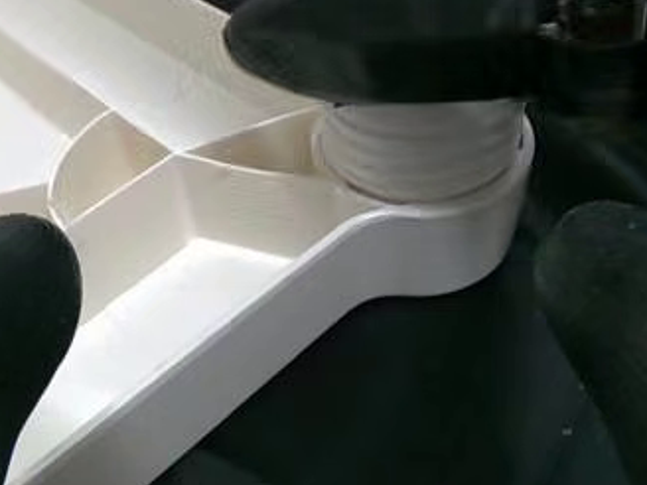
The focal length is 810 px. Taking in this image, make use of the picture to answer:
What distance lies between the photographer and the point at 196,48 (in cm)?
22.2

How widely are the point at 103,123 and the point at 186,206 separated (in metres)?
0.039

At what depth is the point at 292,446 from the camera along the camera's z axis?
0.164 m

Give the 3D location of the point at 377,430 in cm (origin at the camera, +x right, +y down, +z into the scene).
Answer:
(1.1, 3.8, 16.7)

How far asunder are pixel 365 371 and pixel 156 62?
0.384ft

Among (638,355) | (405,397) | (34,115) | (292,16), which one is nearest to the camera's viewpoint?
(638,355)

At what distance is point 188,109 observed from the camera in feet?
0.720

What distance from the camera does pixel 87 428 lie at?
0.131 m

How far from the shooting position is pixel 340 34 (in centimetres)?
13.2

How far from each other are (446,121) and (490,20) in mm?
29

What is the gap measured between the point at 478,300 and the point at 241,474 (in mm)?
66

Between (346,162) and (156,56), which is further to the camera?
(156,56)

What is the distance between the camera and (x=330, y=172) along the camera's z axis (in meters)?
0.174

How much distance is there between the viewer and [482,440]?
0.165m

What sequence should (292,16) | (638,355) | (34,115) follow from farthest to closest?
(34,115)
(292,16)
(638,355)

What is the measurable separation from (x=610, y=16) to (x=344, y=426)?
9.3 cm

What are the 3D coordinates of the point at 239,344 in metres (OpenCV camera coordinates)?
(-0.016, 0.019, 0.153)

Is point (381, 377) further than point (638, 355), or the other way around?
point (381, 377)

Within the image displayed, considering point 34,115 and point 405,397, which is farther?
point 34,115

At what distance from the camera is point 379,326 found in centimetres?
18.3

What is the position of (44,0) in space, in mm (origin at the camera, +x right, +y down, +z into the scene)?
(-97, -84, 267)

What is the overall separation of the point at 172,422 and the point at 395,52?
78mm

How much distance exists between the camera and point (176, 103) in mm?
222
